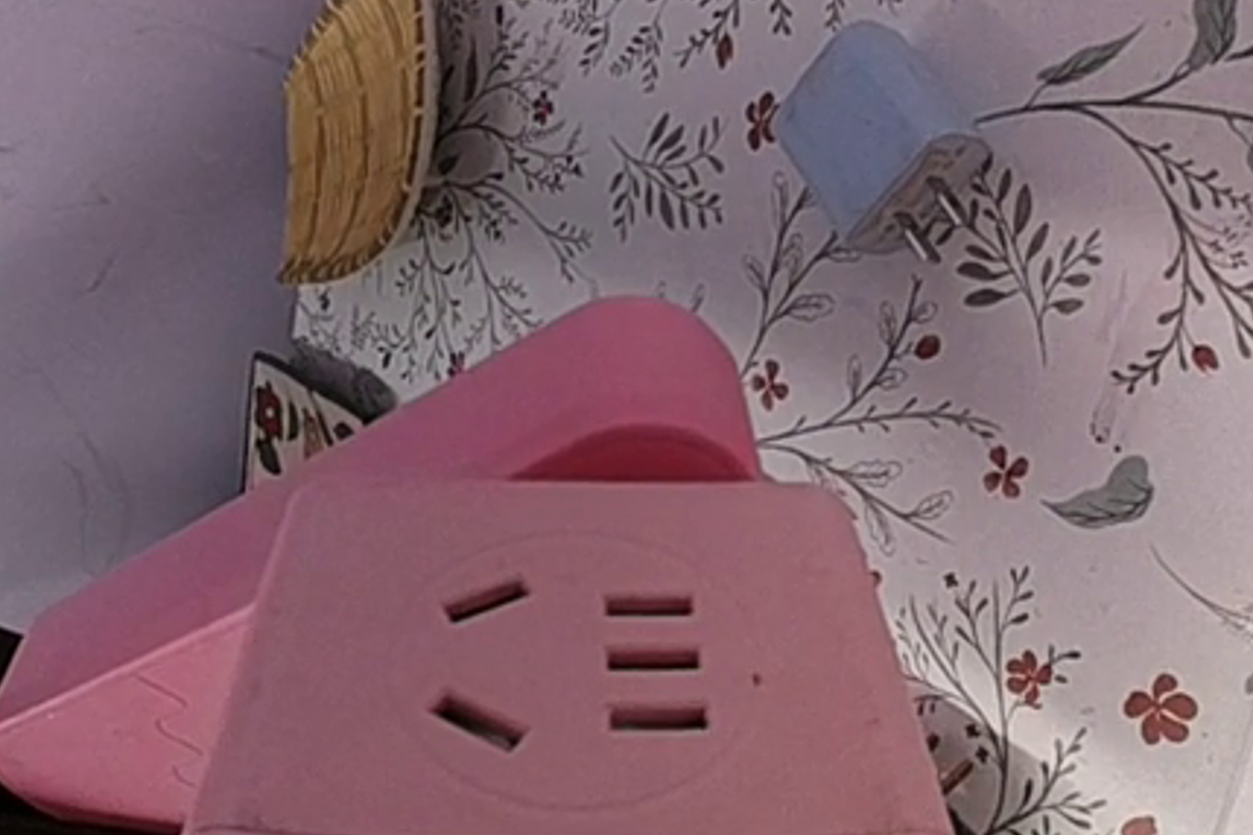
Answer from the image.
| grip width for the plug @ [877, 135] (m) | 0.054 |
| the plug @ [877, 135] distance from the pink cube adapter @ [571, 769] (m) | 0.188 |
